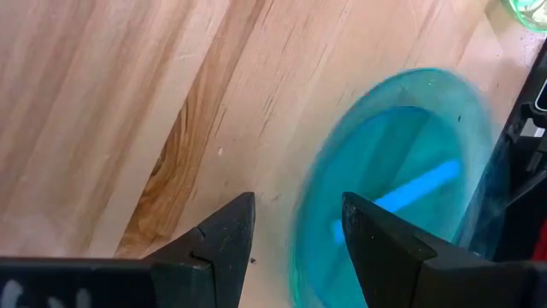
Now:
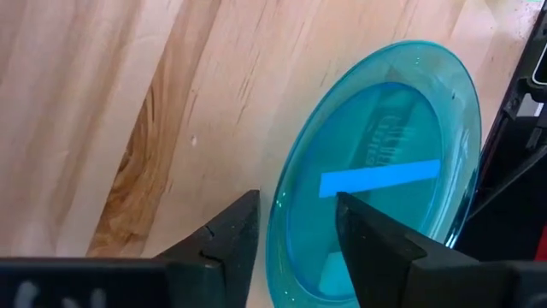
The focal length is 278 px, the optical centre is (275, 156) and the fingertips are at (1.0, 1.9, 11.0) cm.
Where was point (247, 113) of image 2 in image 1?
[269, 127]
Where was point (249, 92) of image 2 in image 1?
[273, 109]
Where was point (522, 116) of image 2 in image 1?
[525, 136]
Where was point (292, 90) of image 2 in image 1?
[312, 108]
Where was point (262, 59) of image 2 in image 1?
[286, 79]
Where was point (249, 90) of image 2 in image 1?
[273, 107]
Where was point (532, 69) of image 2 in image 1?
[534, 96]
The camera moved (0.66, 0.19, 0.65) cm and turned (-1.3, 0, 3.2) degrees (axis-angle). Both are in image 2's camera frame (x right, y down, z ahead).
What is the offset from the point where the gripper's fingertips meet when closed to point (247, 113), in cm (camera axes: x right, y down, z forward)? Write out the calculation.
In image 1: (269, 127)
Lens distortion: small
Without the rotation = (269, 127) rotated by (1.3, 0, -3.2) degrees = (267, 121)
Shift in x = 267 - 247 = 20 px
Pixels from centre = 267 - 275 = -8 px
Depth = (focal length · move right - pixels from centre · move ahead) / shift = (278 · 0.66 - (-8) · 0.65) / 20 = (183.48 - (-5.2)) / 20 = 188.68 / 20 = 9.4 cm
Right of the camera = (x - centre x) · depth / focal length = (247 - 275) · 9.4 / 278 = -0.9 cm
Down from the camera = (y - centre y) · depth / focal length = (113 - 156) · 9.4 / 278 = -1.5 cm
From the fingertips = (right, down, depth) - fingertips = (-0.9, -1.5, 9.4) - (1.0, 1.9, 11.0) = (-1.9, -3.4, -1.6) cm
Would the fingertips close on that exact spot? no
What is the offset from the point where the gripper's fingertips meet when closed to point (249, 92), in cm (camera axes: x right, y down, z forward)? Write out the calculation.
In image 1: (273, 109)
Lens distortion: small
Without the rotation = (273, 109) rotated by (1.3, 0, -3.2) degrees = (270, 103)
Shift in x = 270 - 249 = 21 px
Pixels from centre = 270 - 275 = -5 px
Depth = (focal length · move right - pixels from centre · move ahead) / shift = (278 · 0.66 - (-5) · 0.65) / 21 = (183.48 - (-3.25)) / 21 = 186.73 / 21 = 8.9 cm
Right of the camera = (x - centre x) · depth / focal length = (249 - 275) · 8.9 / 278 = -0.8 cm
Down from the camera = (y - centre y) · depth / focal length = (92 - 156) · 8.9 / 278 = -2.0 cm
From the fingertips = (right, down, depth) - fingertips = (-0.8, -2.0, 8.9) - (1.0, 1.9, 11.0) = (-1.8, -3.9, -2.1) cm
Would the fingertips close on that exact spot? no
